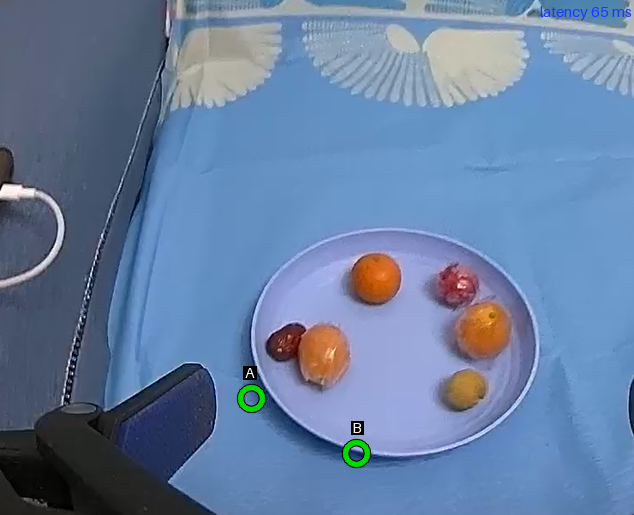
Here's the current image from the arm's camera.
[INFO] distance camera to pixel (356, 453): 395 mm
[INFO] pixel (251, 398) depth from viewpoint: 428 mm
